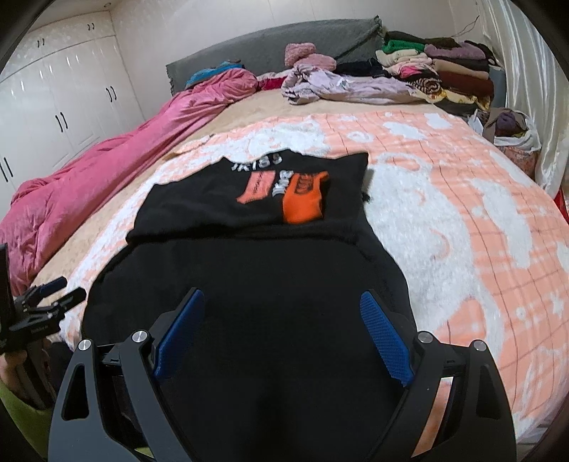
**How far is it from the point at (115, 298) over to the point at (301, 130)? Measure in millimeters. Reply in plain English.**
Estimated: 515 millimetres.

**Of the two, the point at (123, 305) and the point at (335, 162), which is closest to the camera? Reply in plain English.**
Looks like the point at (123, 305).

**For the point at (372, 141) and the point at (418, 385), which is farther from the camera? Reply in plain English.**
The point at (372, 141) is deeper.

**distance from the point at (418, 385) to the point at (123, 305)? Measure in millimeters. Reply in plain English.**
~296 millimetres

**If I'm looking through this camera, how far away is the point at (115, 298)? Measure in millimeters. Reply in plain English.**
About 217 millimetres.

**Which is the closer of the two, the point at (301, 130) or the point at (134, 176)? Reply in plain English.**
It's the point at (301, 130).

